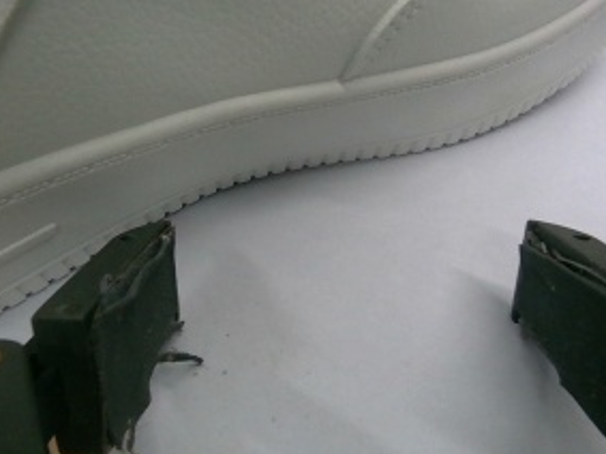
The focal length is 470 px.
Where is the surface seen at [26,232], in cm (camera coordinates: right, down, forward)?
(-5.8, 0.1, 9.8)

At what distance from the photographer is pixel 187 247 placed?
10.6 centimetres

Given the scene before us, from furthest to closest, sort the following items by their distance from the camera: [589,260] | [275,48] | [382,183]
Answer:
1. [382,183]
2. [275,48]
3. [589,260]

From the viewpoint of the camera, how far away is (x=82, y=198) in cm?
10.0

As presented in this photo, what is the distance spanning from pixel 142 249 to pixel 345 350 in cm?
4.8

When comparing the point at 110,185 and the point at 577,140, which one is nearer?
the point at 110,185

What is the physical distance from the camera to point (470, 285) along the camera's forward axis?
0.108 metres

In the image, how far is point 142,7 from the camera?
7.8 cm

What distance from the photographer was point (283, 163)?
4.74 inches

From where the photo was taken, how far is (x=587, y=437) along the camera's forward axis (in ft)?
0.257

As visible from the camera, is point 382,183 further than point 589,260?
Yes

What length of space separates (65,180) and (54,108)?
1.7cm

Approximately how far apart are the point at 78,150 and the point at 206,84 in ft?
0.094

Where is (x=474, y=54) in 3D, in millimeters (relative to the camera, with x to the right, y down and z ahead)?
(42, -43, 114)

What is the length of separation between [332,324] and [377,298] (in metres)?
0.012

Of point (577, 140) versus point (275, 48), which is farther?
point (577, 140)

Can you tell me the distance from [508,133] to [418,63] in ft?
0.152

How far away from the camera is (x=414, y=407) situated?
0.300 feet

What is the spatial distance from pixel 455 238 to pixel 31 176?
0.312ft

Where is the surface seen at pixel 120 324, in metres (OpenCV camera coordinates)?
(-0.025, 0.013, 0.065)

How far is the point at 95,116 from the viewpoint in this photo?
0.089 meters

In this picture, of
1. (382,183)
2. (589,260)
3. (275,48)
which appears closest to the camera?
(589,260)

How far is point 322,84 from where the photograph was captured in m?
0.106
